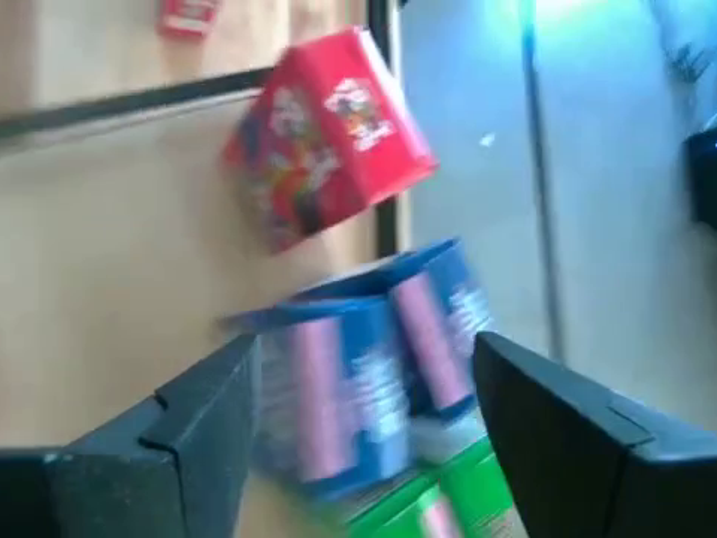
The gripper's remaining advance to be level with the box seen at <326, 150> is 110 millimeters.
The box seen at <326, 150> is positioned to the gripper's left.
